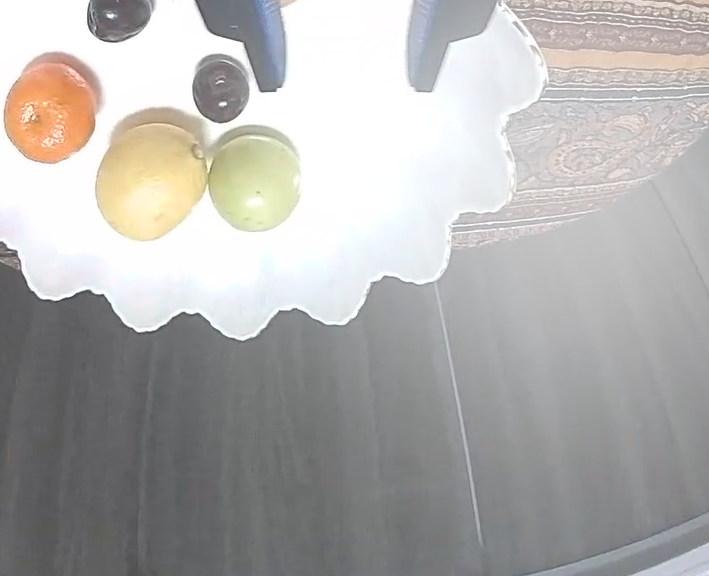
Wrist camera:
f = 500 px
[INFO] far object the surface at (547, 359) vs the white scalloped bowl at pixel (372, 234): surface at (547, 359)
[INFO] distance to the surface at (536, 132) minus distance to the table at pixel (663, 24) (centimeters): 6.7
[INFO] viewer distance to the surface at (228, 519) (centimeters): 59.6
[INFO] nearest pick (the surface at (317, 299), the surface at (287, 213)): surface at (287, 213)
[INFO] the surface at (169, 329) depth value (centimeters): 76.2
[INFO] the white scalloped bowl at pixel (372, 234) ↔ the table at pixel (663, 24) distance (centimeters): 20.2
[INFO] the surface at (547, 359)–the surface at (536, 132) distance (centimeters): 42.7
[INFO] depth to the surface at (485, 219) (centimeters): 33.6
